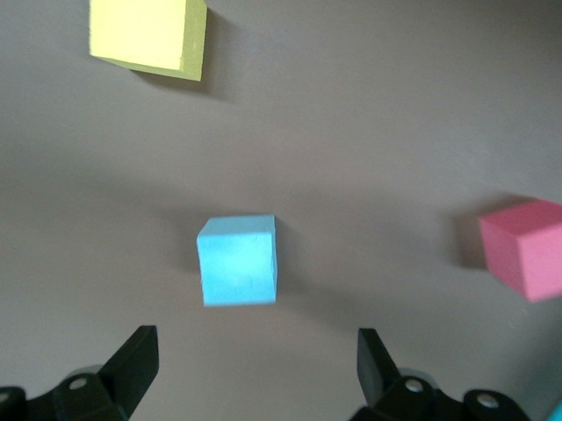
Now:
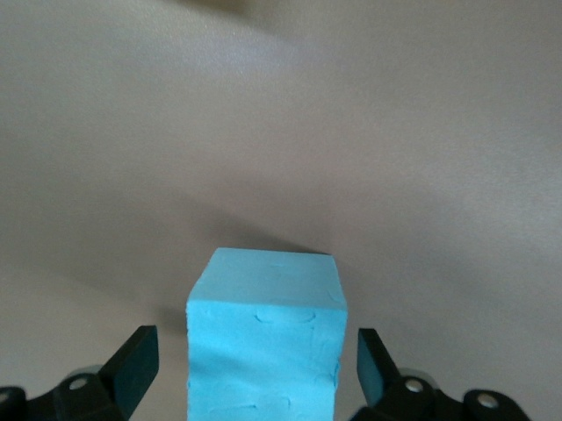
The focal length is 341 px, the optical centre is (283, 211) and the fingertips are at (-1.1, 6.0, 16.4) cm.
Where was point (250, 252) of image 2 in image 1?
[227, 217]
